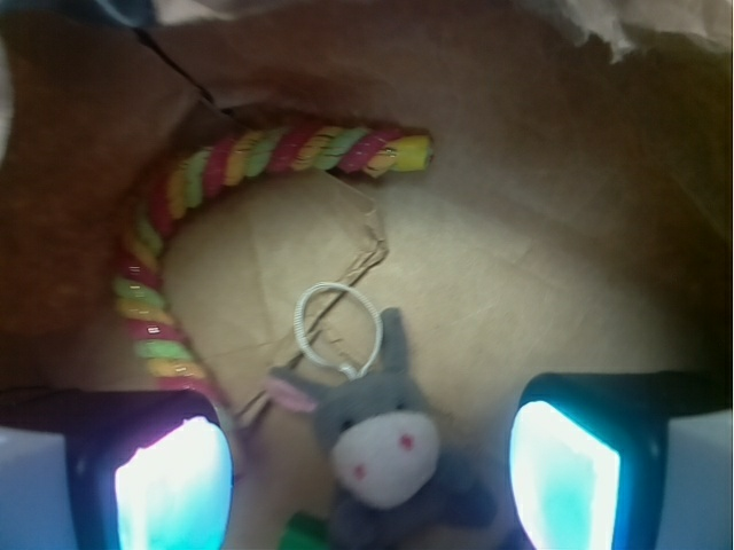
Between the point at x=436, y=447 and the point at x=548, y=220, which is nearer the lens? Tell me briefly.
the point at x=436, y=447
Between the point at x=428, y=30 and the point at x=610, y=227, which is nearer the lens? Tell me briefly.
the point at x=428, y=30
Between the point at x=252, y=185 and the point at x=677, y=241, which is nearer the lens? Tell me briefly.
the point at x=677, y=241
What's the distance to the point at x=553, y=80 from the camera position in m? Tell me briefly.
Maybe 0.100 meters.
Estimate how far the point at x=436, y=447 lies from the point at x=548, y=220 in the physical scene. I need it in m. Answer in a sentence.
That's roughly 0.089 meters.
